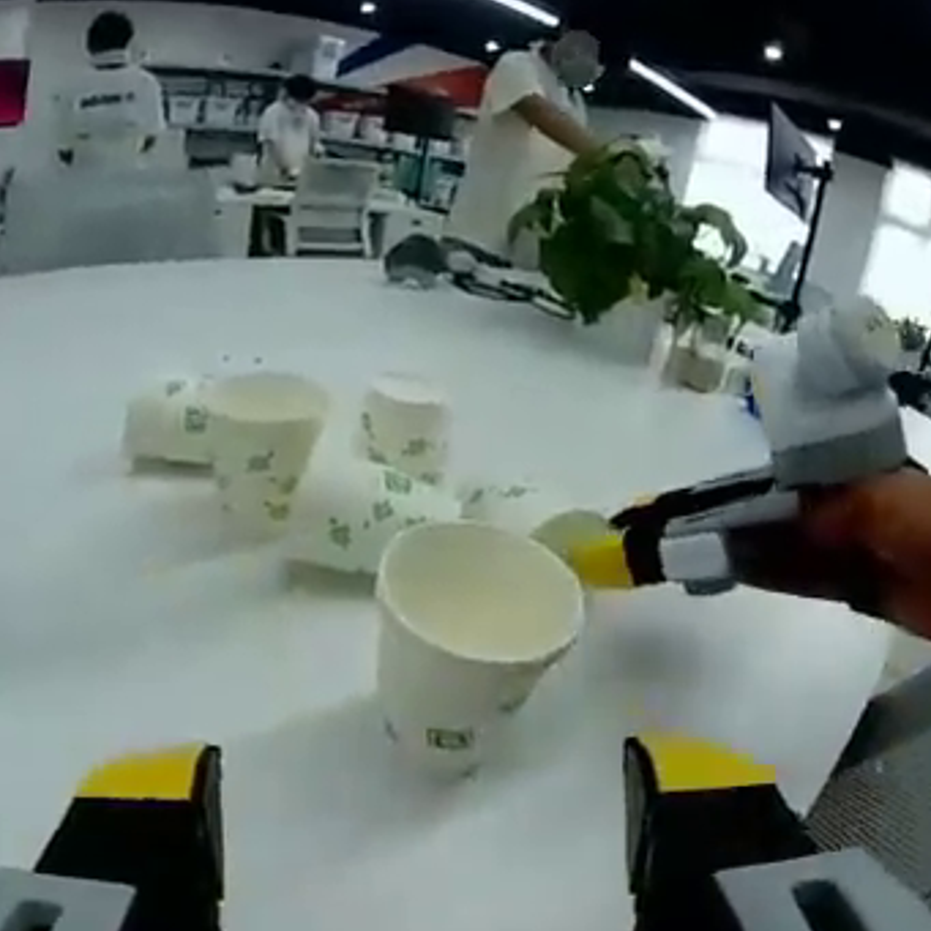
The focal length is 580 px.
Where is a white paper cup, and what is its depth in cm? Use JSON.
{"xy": [479, 604], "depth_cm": 21.5}
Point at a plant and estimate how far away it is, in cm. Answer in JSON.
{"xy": [612, 227], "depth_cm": 72.5}
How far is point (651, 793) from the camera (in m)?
0.083
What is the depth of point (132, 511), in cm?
33.7
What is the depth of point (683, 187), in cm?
504.7
